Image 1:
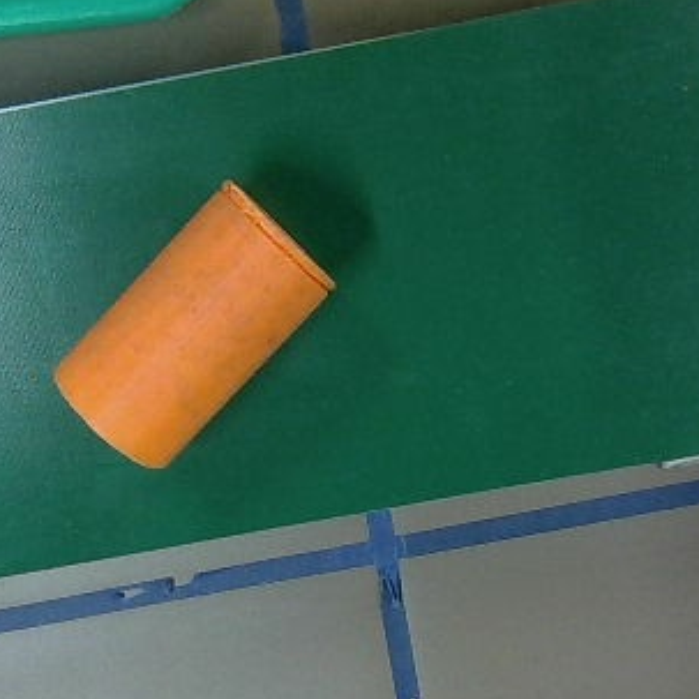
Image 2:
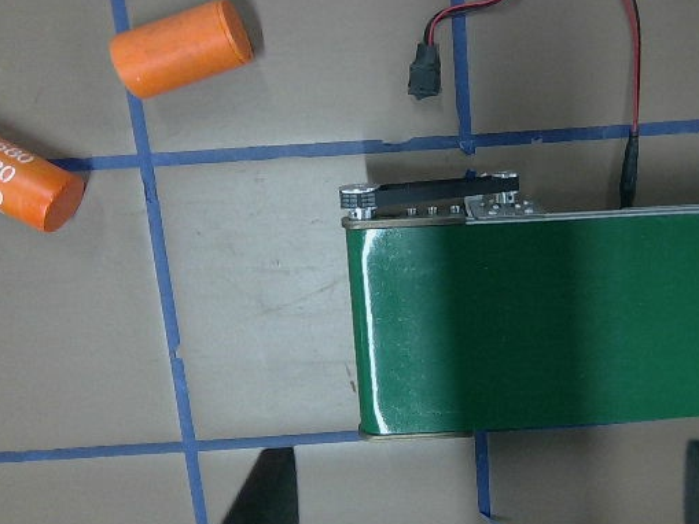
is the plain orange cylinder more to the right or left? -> Left.
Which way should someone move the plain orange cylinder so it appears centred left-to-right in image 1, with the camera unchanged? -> Right.
